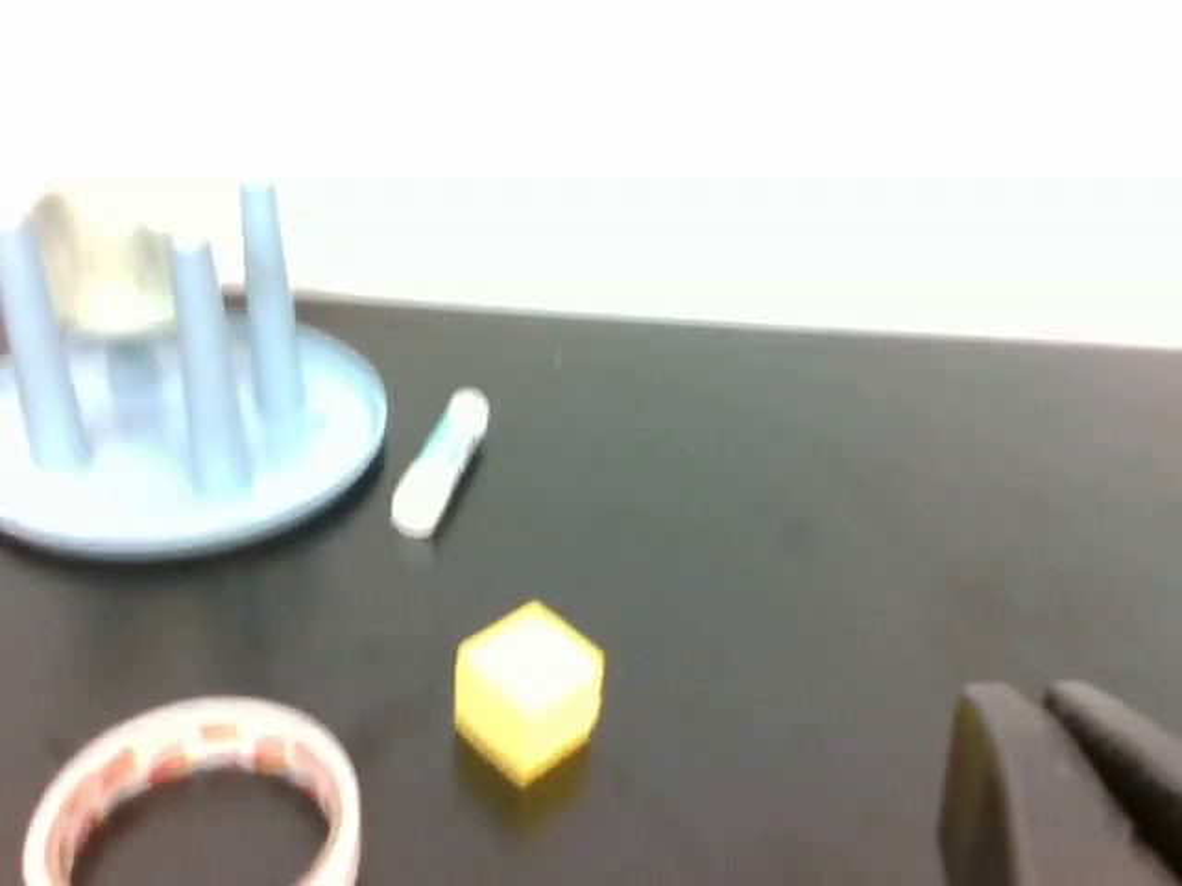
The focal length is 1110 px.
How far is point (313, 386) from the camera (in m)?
0.621
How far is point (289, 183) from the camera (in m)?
0.727
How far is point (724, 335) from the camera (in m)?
0.721
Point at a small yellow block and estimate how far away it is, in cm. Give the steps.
Location: (527, 672)
Opposite edges: (470, 637), (585, 741)
Span in pixels = sqrt((585 - 470)^2 + (741 - 637)^2) = 155 px
Actual span ≈ 6.0 cm
Distance from the camera = focal length * actual span / span in pixels = 1110 * 6.0 / 155 = 43.0 cm
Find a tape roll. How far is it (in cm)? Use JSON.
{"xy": [170, 742], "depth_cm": 39.0}
